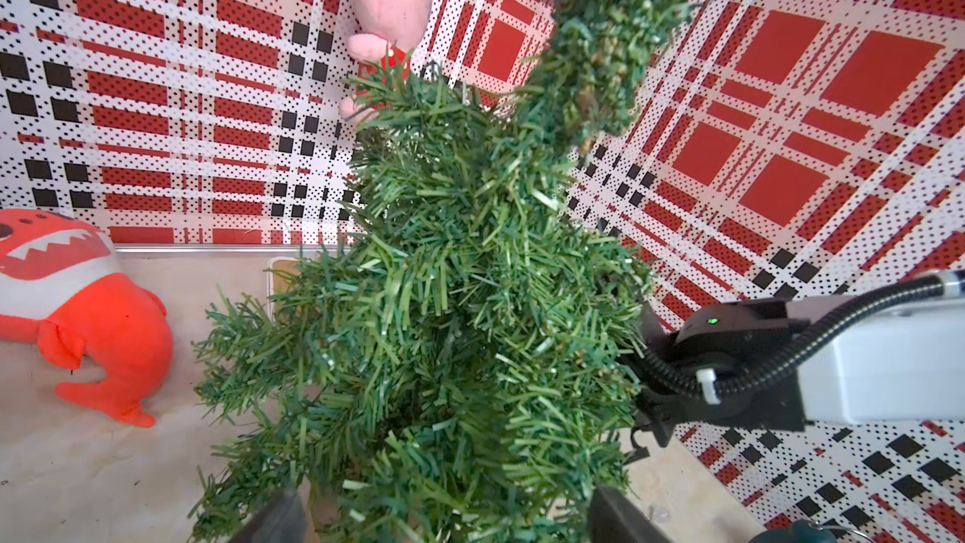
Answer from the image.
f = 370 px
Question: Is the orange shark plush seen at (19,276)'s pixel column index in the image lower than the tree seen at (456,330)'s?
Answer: Yes

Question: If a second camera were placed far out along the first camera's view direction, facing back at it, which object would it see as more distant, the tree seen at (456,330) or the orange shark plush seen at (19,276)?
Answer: The tree

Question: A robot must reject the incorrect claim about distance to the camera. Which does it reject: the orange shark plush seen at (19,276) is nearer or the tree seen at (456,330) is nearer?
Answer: The orange shark plush is nearer

